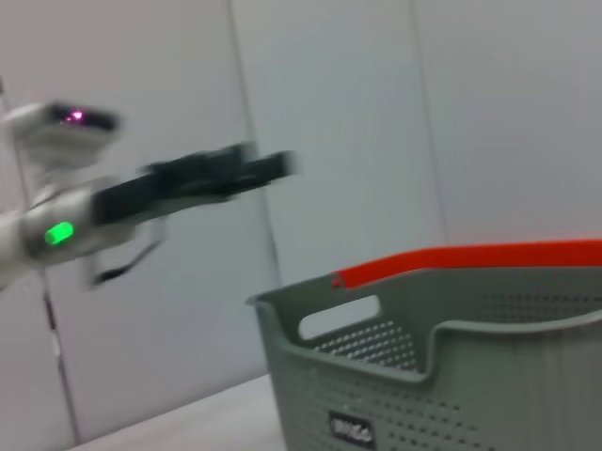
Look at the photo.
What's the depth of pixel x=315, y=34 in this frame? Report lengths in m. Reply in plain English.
Seen from the camera, pixel x=315, y=34 lies at a depth of 0.82 m.
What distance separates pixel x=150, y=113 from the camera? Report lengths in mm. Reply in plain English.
The z-distance from the camera to pixel x=150, y=113 is 905 mm.
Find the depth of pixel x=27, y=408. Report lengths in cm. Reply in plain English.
From the viewpoint of this photo, pixel x=27, y=408 is 82 cm away.
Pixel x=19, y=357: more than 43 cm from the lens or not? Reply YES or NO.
YES
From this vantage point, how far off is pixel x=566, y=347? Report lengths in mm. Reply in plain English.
Measured from the camera, pixel x=566, y=347 is 292 mm away.
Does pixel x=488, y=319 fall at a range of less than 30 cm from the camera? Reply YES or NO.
NO
